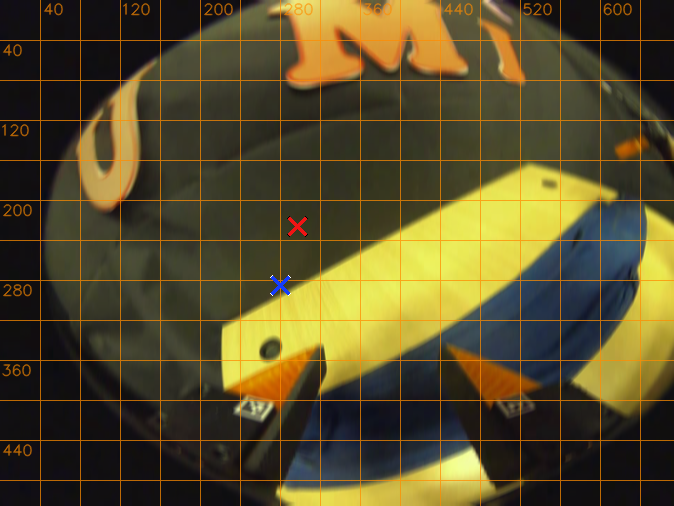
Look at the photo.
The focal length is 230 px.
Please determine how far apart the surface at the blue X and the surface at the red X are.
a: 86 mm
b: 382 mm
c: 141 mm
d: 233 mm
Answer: c
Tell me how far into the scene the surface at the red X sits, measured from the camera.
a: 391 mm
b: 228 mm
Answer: a
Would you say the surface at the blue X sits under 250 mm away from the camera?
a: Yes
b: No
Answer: b
